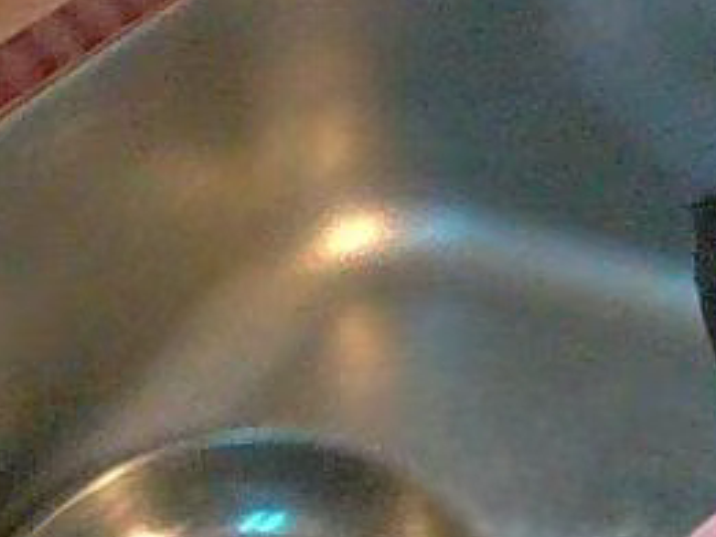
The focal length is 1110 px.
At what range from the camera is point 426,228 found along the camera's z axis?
421mm

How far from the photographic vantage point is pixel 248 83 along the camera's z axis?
1.262 feet

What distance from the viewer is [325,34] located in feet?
1.281

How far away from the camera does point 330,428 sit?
0.374 meters

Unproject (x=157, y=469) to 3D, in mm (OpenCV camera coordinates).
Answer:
(-63, 62, 346)

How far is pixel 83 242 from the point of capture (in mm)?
344

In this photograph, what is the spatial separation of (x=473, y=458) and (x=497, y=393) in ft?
0.096

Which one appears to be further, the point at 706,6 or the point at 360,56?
the point at 360,56

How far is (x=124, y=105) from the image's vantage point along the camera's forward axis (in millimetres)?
345

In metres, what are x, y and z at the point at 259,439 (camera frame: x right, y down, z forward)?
(-0.031, 0.053, 0.349)

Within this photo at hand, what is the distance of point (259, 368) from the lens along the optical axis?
39.1 centimetres

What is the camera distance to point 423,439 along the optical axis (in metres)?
0.370

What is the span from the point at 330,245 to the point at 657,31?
141 millimetres

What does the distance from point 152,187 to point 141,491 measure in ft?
0.321

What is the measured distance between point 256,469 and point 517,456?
0.083m

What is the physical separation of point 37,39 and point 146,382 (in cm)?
12.2

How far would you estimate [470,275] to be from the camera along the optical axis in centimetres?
41.6

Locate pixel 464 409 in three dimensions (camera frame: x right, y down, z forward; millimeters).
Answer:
(35, 46, 378)
